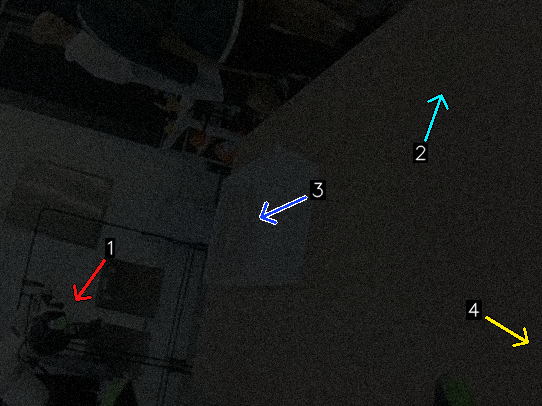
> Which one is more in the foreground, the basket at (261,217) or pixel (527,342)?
pixel (527,342)
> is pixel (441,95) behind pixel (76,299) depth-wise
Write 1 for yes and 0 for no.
0
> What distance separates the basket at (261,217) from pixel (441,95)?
50 centimetres
